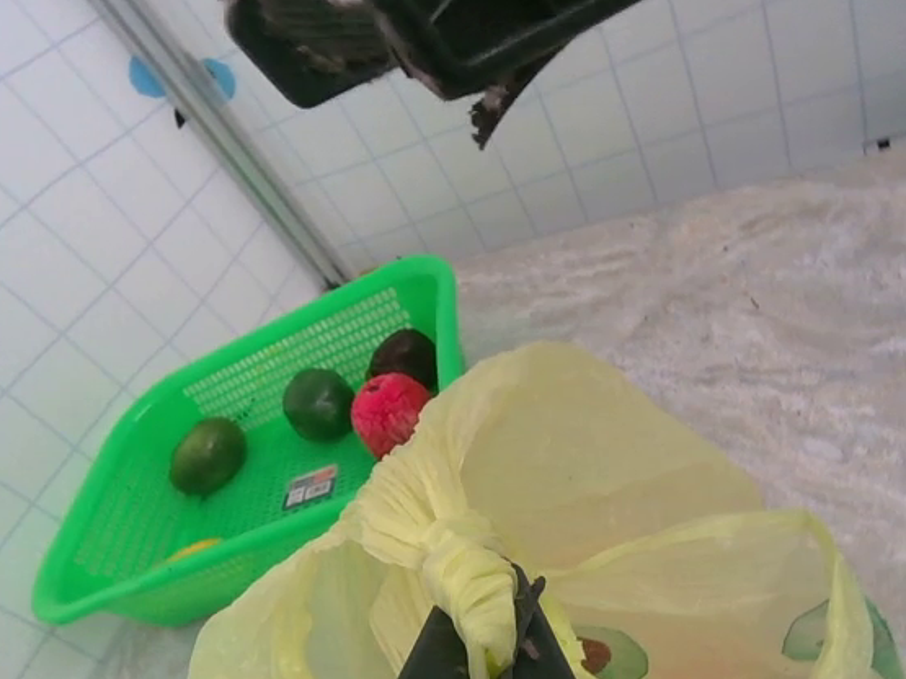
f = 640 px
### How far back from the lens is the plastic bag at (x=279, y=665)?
15.4 cm

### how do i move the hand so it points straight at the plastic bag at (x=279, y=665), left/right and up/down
left: 4.9 cm, down: 5.8 cm

